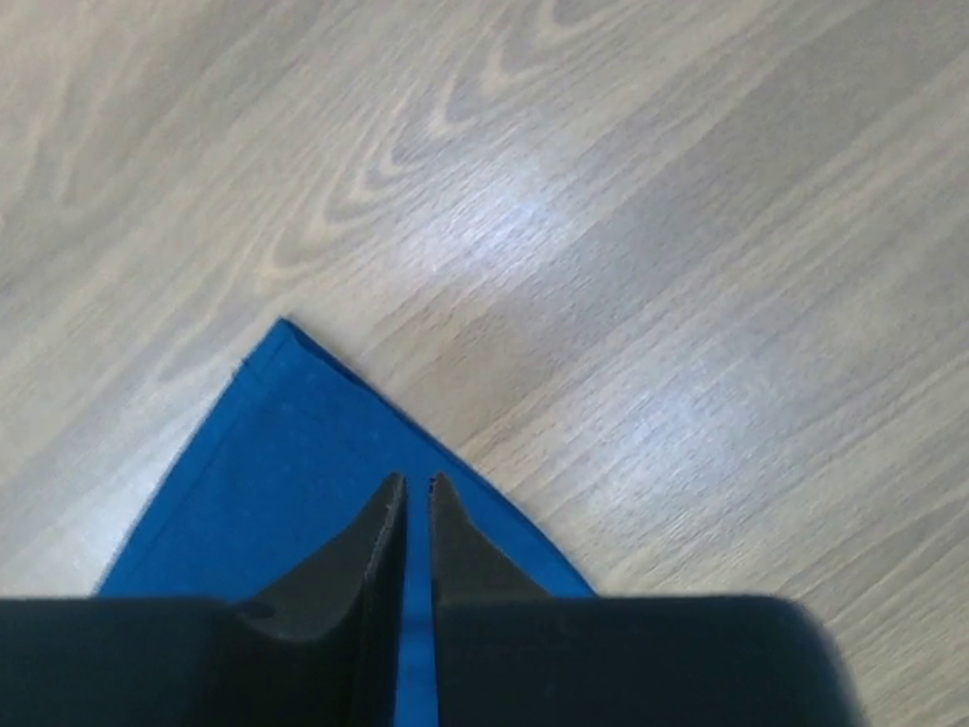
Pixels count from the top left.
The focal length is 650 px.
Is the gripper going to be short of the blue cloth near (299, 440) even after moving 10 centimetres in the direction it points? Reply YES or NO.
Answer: NO
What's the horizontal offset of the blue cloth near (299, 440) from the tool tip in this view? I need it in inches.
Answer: left: 1.7 inches
